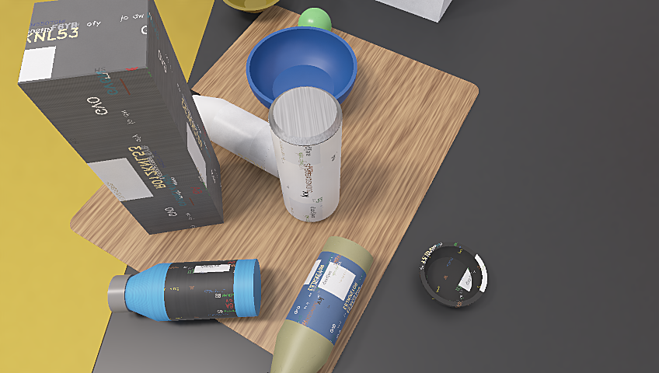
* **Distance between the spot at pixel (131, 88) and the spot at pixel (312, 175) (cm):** 14.2
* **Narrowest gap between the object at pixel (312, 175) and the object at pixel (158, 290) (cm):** 5.6
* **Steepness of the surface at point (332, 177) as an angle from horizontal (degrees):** 90
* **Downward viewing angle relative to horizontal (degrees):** 61
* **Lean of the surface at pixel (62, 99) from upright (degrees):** 0
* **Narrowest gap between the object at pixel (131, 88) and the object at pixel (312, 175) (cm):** 5.8
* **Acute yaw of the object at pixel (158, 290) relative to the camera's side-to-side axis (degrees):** 3
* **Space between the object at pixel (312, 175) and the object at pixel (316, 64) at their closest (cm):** 5.0
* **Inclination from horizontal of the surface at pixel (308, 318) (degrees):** 7
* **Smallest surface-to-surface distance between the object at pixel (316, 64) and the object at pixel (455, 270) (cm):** 16.7
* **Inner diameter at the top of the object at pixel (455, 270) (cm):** 4.9
